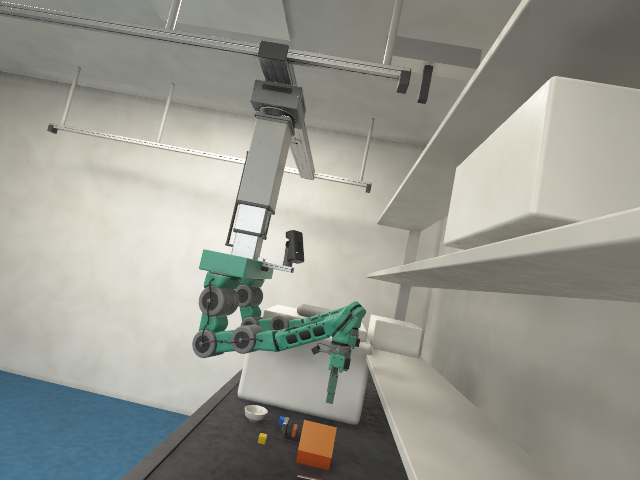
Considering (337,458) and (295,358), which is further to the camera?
(295,358)

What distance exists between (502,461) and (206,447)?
1.032 metres

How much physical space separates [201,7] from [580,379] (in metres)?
2.763

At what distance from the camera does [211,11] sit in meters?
2.300

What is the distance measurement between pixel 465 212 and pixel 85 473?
9.605 feet

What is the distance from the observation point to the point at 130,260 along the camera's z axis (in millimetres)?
3752

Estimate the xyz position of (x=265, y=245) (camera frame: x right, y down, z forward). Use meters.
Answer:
(-0.555, 0.056, 3.701)

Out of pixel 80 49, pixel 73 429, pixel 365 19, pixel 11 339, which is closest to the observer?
pixel 365 19

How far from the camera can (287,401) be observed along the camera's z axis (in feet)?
6.200

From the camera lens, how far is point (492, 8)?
73.57 inches

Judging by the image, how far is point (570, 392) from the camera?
4.412ft

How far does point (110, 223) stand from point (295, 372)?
115.76 inches

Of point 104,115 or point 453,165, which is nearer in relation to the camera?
point 453,165

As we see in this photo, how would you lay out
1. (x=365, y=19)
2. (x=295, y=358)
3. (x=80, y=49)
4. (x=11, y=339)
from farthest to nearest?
(x=11, y=339)
(x=80, y=49)
(x=365, y=19)
(x=295, y=358)

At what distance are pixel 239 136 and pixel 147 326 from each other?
2168 millimetres

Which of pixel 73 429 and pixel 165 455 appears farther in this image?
pixel 73 429

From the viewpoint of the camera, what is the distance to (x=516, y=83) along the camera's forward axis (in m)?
0.838

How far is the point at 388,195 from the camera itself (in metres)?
3.697

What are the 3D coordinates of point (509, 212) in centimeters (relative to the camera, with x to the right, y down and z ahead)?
(31.0, -4.5, 59.5)

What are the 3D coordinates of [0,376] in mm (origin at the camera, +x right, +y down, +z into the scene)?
(-3122, 1334, 3549)

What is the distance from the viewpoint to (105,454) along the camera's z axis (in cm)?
264.8

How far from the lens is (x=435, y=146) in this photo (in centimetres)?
126.9

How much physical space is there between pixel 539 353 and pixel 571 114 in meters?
1.384
